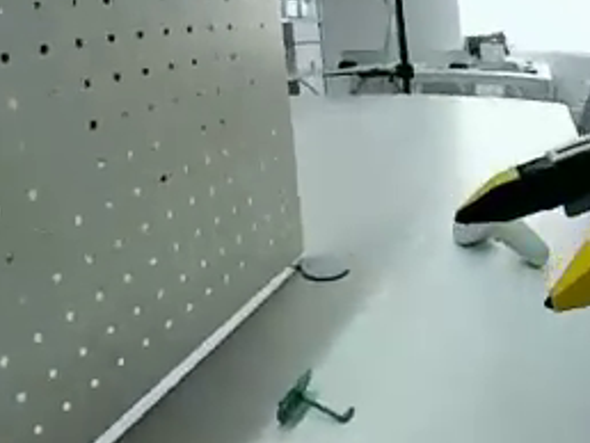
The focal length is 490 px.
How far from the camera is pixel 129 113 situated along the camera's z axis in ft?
0.97

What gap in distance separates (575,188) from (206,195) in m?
0.27

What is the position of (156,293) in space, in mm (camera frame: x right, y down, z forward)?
(-99, 50, 333)

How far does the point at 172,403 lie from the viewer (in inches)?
13.13

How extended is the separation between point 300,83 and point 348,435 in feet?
13.69

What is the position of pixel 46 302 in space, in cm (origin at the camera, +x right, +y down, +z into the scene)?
(-14.2, 4.4, 24.9)

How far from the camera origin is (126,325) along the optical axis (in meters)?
0.31

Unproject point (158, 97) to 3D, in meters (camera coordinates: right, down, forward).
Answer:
(-0.092, -0.087, 0.317)

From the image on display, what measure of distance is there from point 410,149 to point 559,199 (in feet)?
2.52

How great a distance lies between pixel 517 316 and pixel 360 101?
4.940ft

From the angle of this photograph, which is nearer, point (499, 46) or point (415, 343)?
point (415, 343)

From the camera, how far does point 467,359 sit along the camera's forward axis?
1.152 ft

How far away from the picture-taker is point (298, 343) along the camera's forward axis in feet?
1.29

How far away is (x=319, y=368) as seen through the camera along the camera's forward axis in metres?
0.36

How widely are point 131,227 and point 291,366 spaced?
164mm

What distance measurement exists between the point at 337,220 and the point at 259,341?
0.28 meters

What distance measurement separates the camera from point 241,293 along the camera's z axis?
0.43 m

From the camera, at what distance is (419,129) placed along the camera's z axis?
121.1cm

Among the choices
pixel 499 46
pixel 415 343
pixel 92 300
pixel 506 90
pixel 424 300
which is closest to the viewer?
pixel 92 300

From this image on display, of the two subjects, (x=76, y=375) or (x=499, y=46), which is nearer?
(x=76, y=375)

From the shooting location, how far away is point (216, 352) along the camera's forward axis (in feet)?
1.28

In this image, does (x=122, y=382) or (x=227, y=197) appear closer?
(x=122, y=382)

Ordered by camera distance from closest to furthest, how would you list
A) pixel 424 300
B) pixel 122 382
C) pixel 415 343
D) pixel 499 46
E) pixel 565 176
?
pixel 565 176, pixel 122 382, pixel 415 343, pixel 424 300, pixel 499 46
